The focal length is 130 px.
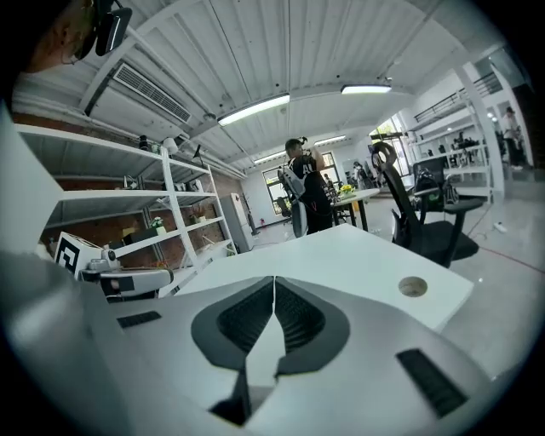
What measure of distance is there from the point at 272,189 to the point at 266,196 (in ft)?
1.147

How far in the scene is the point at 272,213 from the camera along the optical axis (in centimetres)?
496.4

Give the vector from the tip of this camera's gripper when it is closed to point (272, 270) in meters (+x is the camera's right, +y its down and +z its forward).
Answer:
(0.003, 0.138, 0.319)

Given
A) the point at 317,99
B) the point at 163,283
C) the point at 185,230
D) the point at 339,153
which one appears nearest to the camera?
the point at 163,283

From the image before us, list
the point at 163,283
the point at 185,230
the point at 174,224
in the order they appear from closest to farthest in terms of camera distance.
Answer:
the point at 163,283
the point at 185,230
the point at 174,224

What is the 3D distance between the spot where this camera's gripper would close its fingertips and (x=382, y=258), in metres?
0.343

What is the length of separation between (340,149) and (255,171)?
11.510 feet

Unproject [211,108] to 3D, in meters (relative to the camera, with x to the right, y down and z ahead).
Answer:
(-1.083, -1.854, 1.706)

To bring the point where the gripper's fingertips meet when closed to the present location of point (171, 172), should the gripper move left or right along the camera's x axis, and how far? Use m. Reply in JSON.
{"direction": "left", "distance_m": 1.447}

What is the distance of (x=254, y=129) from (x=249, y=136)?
33.6 cm

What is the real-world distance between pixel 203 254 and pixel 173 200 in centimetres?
84.0

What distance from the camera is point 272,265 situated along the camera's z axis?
18.46 inches

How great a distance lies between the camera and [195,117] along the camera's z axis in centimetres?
175.6

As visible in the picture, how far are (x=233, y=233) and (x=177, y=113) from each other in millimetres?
2581

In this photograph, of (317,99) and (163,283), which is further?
(317,99)

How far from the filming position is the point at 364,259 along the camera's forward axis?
0.305 m

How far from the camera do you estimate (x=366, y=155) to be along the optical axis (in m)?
4.340

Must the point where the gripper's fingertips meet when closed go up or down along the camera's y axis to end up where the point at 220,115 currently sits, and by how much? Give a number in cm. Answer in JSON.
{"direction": "up", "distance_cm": 194.8}

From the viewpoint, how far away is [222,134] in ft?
8.482

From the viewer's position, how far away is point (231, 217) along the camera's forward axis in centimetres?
296.4

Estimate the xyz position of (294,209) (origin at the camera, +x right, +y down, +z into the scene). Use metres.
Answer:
(0.242, -0.068, 1.536)

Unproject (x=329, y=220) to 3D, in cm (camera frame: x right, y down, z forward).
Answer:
(63.1, 6.3, 140.6)

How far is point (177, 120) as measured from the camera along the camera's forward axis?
140.2 cm

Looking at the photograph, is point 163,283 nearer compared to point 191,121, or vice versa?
point 163,283

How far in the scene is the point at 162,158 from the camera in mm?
1075

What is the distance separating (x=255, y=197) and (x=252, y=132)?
247.4 centimetres

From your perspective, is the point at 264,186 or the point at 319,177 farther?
the point at 264,186
